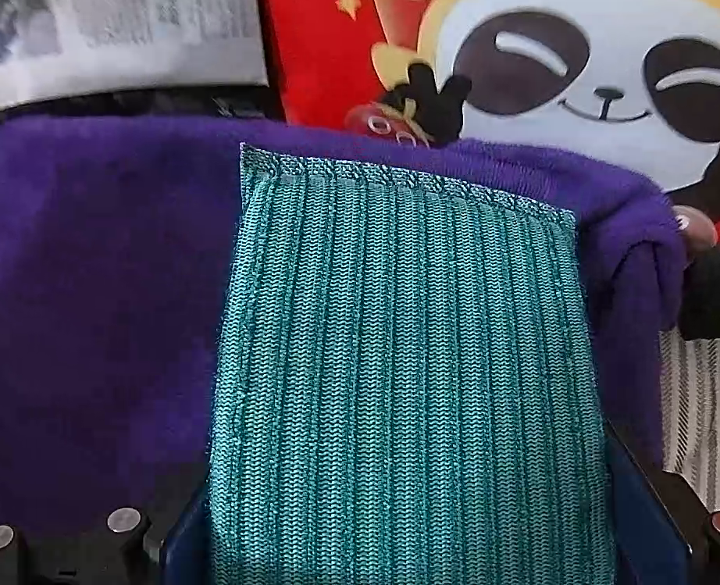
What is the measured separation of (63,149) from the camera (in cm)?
18.2

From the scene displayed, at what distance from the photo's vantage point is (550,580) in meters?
0.079

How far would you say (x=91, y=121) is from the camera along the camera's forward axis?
0.572ft

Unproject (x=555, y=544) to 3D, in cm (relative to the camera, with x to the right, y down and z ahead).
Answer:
(3.8, 5.2, 8.2)

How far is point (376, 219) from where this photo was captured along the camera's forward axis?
0.348 ft

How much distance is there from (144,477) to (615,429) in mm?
142

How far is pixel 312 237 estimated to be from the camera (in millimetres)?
102

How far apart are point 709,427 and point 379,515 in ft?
0.461

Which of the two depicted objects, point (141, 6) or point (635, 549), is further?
point (141, 6)

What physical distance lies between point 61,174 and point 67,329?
3.01 inches

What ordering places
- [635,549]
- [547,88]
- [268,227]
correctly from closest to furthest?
1. [635,549]
2. [268,227]
3. [547,88]

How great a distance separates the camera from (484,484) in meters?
0.086

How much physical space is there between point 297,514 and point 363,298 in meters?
0.044

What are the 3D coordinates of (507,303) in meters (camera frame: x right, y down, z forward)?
(0.033, 0.002, 0.104)

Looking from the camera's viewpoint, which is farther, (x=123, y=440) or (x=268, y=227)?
(x=123, y=440)

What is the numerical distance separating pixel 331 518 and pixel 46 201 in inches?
7.96

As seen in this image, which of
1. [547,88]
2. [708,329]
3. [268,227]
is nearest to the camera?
[268,227]

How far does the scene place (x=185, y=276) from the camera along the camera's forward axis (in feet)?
0.562

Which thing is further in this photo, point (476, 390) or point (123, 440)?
point (123, 440)

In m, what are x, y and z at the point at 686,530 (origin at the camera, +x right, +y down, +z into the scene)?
(0.053, 0.041, 0.060)

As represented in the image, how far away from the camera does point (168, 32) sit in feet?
0.482

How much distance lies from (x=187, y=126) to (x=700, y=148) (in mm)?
182

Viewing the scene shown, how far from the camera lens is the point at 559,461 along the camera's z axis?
8.9cm
